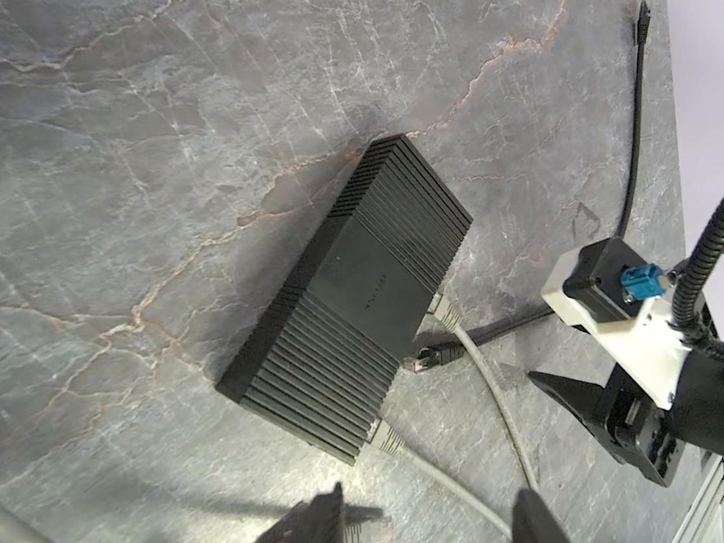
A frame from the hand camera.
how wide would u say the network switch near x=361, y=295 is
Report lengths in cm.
about 7.0 centimetres

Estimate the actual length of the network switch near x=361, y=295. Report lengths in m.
about 0.138 metres

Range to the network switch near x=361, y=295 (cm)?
about 21.3 centimetres

